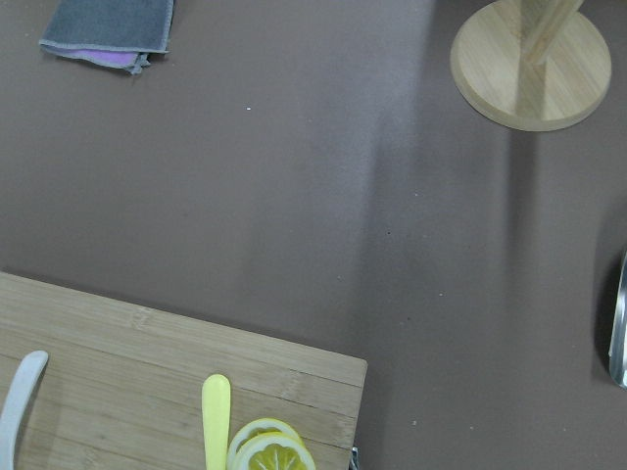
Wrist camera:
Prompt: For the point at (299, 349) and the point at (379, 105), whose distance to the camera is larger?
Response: point at (379, 105)

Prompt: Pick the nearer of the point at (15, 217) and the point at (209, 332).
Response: point at (209, 332)

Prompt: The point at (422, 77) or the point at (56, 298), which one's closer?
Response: point at (56, 298)

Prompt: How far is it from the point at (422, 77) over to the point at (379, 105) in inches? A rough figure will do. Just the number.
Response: 2

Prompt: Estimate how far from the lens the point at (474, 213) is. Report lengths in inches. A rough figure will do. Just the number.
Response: 16

